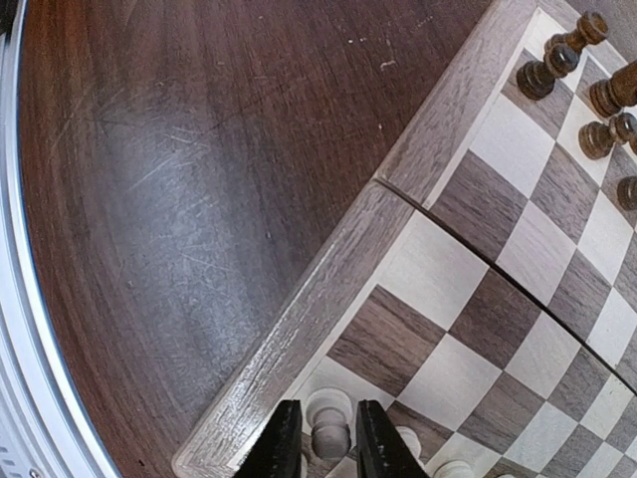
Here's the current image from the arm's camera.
[request] Is the point at [511, 207] or is the point at [73, 191] the farther one from the camera?
[reply] From the camera's viewpoint, the farther of the point at [511, 207] and the point at [73, 191] is the point at [73, 191].
[request] How far into the scene is the point at [326, 466], counting from the camera (cm)?
[reply] Seen from the camera, the point at [326, 466] lies at a depth of 10.8 cm.
[request] Could you estimate how far the point at [595, 382] is from the camera (cm)?
[reply] The point at [595, 382] is at a depth of 10.8 cm.
[request] what is distance of the point at [609, 195] to the camera
Report lengths in cm.
[reply] Measured from the camera, the point at [609, 195] is 11.0 cm away.
[request] How far back from the lens is the point at [293, 34] (cm)?
[reply] The point at [293, 34] sits 13.6 cm from the camera.
[request] How far apart are the point at [326, 466] and the point at [73, 191] in real space, point to point (cm)?
[reply] The point at [326, 466] and the point at [73, 191] are 16.7 cm apart.
